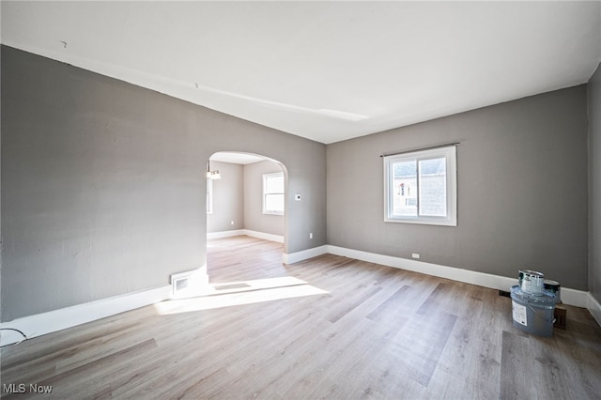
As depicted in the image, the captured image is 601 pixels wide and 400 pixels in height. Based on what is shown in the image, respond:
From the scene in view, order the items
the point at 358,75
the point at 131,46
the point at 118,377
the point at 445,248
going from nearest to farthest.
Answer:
the point at 118,377 → the point at 131,46 → the point at 358,75 → the point at 445,248

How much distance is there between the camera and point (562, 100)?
8.84 ft

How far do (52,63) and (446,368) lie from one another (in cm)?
457

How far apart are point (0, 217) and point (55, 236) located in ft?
1.28

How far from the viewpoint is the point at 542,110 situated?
9.24ft

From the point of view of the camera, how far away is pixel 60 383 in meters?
1.53

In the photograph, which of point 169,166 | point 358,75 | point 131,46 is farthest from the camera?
point 169,166

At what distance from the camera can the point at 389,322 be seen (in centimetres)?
229

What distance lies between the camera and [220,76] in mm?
2434

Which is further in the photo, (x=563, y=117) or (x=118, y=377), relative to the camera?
(x=563, y=117)

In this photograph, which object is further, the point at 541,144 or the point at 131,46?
the point at 541,144

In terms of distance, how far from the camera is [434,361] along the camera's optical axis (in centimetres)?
174

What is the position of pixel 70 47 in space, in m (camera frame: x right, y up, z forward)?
(-2.14, 1.42, 1.99)

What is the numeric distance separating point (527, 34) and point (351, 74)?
1475mm

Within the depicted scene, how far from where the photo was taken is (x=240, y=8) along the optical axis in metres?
1.58

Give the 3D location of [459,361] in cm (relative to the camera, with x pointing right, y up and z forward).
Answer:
(128, -131, 172)

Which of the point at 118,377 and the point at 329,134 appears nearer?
the point at 118,377

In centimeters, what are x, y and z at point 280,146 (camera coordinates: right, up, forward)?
(-41, 107, 429)

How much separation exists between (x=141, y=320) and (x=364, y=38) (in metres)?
3.61

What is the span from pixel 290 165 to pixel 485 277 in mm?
3744

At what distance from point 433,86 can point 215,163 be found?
667 centimetres

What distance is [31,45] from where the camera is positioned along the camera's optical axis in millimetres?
1982

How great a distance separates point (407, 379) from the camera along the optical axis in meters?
1.56
